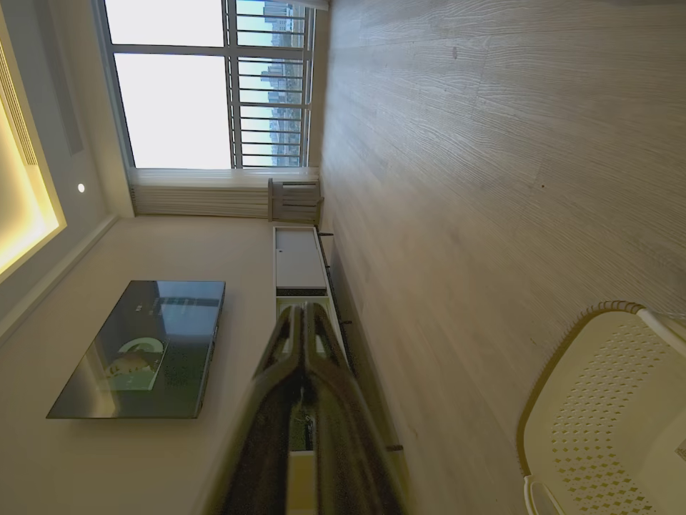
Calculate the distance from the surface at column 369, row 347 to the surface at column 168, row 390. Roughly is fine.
Approximately 4 feet
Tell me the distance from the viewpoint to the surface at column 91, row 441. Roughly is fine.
Approximately 5 feet
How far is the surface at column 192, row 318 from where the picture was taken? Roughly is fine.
Approximately 7 feet
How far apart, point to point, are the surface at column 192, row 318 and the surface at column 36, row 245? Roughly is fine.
Approximately 5 feet
